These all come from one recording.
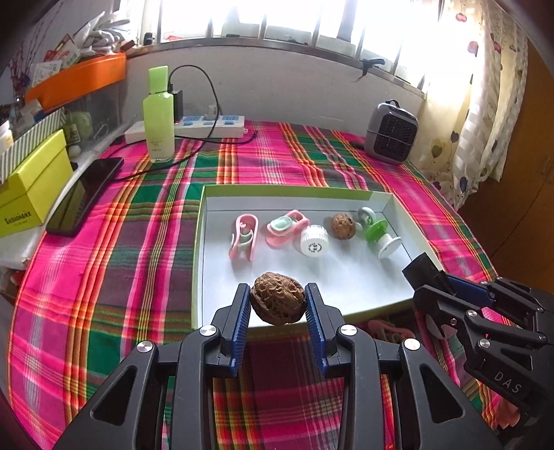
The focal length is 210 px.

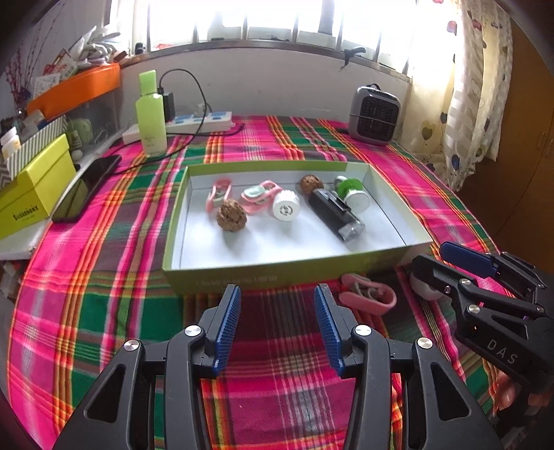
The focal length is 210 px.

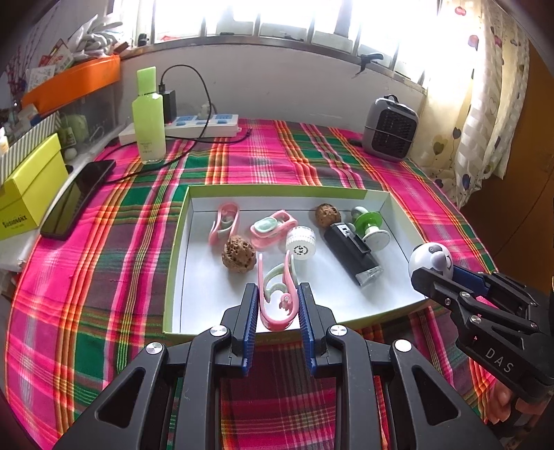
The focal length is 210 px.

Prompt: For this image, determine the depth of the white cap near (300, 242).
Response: 7.1 inches.

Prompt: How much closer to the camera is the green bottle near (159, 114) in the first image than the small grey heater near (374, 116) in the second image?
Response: 5.8 inches.

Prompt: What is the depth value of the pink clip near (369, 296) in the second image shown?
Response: 6.1 inches.

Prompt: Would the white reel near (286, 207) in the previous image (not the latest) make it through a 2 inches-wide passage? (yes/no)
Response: Yes.

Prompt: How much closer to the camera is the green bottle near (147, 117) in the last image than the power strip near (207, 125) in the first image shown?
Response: 4.9 inches.

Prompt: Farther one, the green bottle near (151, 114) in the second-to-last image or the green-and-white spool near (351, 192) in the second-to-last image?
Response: The green bottle.

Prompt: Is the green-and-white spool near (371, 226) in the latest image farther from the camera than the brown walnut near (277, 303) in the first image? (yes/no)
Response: Yes.

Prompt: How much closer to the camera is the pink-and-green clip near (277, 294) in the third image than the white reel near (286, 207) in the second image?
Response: 3.6 inches.

